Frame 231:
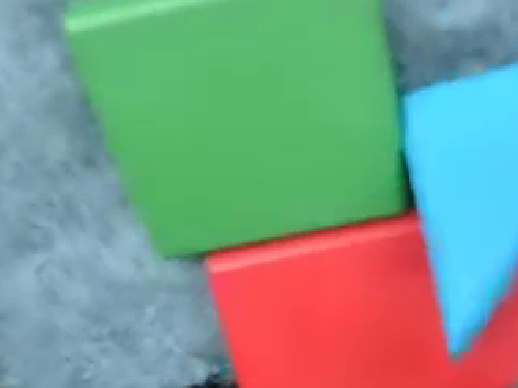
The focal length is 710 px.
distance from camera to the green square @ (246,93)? Roughly 9.0 cm.
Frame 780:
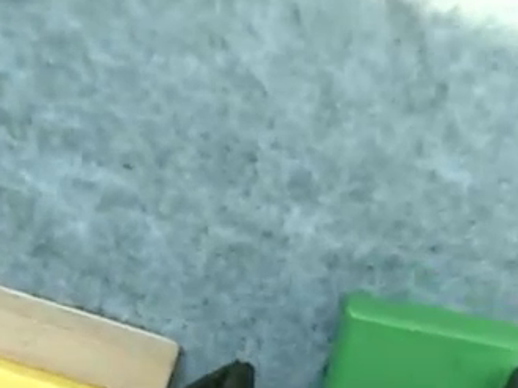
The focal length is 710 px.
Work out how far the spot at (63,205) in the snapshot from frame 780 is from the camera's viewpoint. Roughly 13.1 cm.
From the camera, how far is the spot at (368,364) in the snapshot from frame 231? Roughly 10.3 cm.
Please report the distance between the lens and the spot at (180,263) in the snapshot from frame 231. Roughly 10.9 cm.
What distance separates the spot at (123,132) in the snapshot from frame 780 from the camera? Roughly 12.7 cm.
